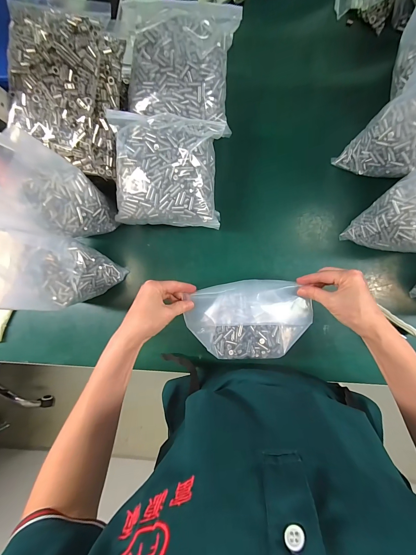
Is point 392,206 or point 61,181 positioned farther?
point 61,181

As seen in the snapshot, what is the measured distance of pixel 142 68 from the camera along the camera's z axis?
0.417 metres

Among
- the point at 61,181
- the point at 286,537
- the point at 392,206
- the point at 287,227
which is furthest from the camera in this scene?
the point at 287,227

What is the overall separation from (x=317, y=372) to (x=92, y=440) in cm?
37.8

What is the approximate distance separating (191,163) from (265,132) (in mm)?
216

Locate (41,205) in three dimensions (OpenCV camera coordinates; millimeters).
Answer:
(-274, -118, 435)

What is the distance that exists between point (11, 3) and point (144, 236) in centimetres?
38.7

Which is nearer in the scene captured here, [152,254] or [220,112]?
[220,112]

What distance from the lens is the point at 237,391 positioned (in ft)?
0.991

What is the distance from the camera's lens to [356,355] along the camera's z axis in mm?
445

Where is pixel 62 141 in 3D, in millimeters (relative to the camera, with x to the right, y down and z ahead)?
(-217, -204, 397)

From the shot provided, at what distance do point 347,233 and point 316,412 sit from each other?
1.106ft

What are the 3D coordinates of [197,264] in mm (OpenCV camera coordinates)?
(-20, -24, 507)

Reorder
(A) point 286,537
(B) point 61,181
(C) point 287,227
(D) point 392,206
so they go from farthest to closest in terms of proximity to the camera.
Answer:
(C) point 287,227, (B) point 61,181, (D) point 392,206, (A) point 286,537

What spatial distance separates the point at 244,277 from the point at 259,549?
391 millimetres

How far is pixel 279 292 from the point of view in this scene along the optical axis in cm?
39.8

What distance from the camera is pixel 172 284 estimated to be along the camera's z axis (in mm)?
374

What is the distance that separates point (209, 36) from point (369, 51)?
0.310m

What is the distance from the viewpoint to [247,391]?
0.301 metres

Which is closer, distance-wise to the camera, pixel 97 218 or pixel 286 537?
pixel 286 537

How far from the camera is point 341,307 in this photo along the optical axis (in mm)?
334

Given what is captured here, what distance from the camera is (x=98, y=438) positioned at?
0.291 m

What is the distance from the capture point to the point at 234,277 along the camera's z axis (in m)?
0.491
